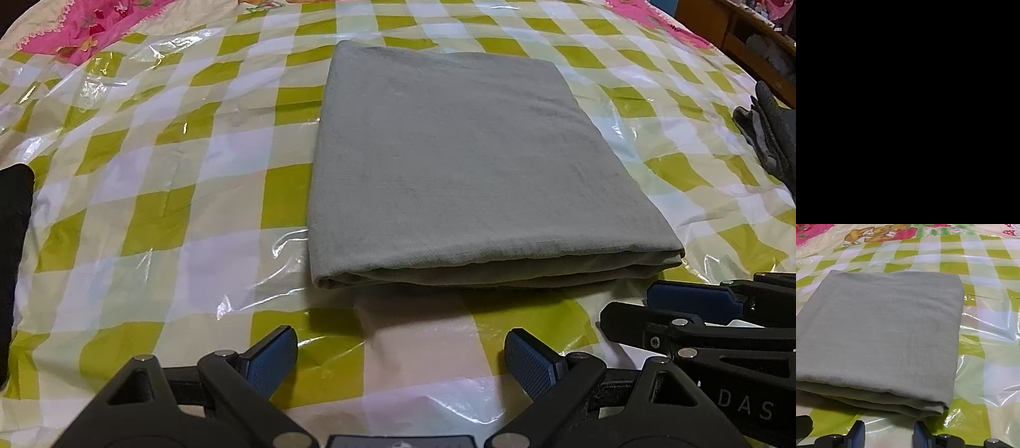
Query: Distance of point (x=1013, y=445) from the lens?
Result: 0.14 m.
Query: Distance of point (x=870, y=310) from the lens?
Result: 0.26 m.
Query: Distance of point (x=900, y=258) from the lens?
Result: 0.49 m.
